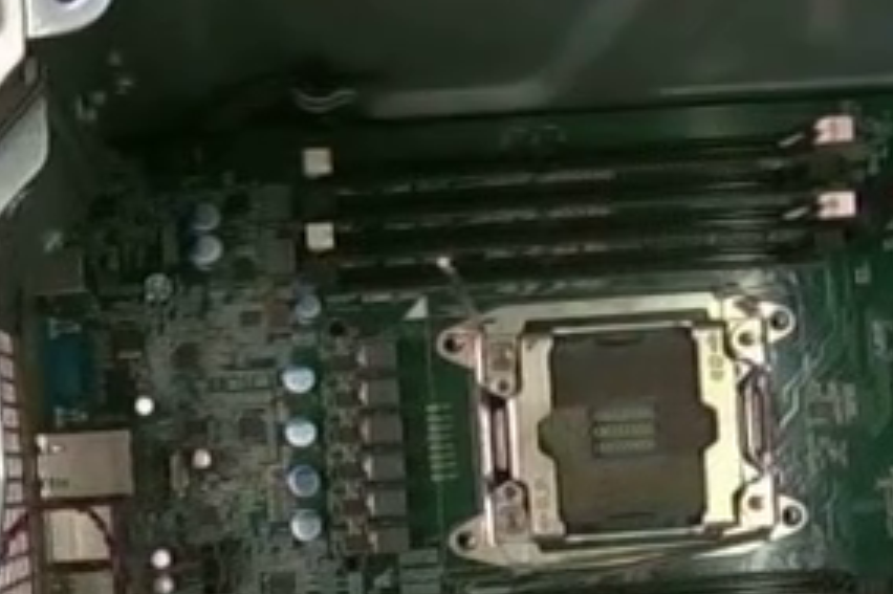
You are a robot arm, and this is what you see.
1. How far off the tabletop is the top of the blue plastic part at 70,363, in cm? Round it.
Its top is 2 centimetres up.
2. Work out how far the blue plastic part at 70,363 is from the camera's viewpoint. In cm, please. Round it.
Around 34 centimetres.
